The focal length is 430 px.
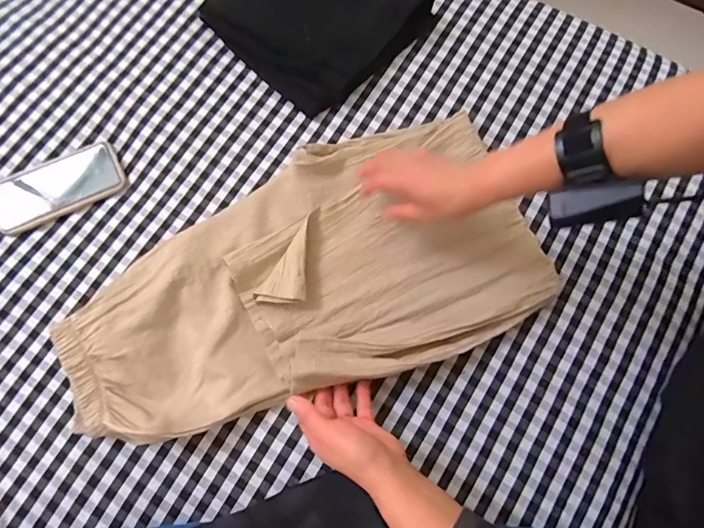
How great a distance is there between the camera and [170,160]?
0.587 metres

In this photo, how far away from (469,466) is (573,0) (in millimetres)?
2091

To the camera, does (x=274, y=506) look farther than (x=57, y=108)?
No

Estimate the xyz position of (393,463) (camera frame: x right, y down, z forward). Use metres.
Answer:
(0.038, 0.184, 0.401)

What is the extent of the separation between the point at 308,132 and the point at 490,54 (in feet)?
0.979

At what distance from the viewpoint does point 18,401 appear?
0.509 m

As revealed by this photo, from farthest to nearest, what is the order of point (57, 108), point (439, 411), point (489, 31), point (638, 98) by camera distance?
point (489, 31) > point (57, 108) > point (439, 411) > point (638, 98)

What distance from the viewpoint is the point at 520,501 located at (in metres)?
0.505

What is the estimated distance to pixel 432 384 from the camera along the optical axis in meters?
0.528

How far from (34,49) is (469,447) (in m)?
0.804

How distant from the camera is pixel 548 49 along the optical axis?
65.1 cm

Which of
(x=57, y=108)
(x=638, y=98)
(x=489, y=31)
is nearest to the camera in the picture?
(x=638, y=98)

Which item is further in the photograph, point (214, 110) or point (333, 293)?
point (214, 110)

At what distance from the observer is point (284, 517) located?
17.70 inches

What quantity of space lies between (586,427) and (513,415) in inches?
3.41

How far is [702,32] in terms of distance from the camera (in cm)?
179.6

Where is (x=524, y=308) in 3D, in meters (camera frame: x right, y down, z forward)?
(0.210, 0.054, 0.535)

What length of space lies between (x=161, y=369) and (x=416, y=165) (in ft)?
1.248

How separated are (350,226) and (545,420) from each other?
334 mm

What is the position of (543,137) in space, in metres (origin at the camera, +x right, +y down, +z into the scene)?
(0.178, -0.118, 0.407)

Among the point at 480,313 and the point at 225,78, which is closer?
the point at 480,313

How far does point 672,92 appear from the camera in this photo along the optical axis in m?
0.334

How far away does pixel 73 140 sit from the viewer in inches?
23.09
